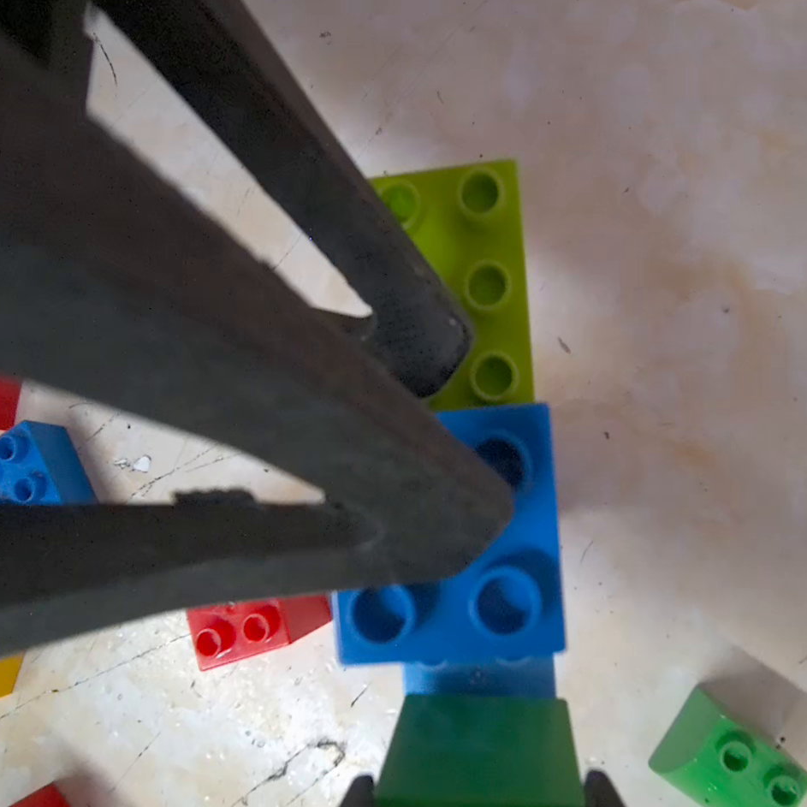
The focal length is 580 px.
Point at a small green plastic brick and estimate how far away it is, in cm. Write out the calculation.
Location: (715, 761)
Endpoints: (703, 806), (757, 733)
Apparent span = √((757 − 703)² + (806 − 733)²) = 91 px
Physical span ≈ 2.8 cm
Depth = focal length × physical span / apparent span = 580 × 2.8 / 91 = 17.8 cm
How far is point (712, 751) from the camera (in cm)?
17.3
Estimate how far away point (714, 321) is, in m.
0.206
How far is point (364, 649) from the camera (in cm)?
9.1
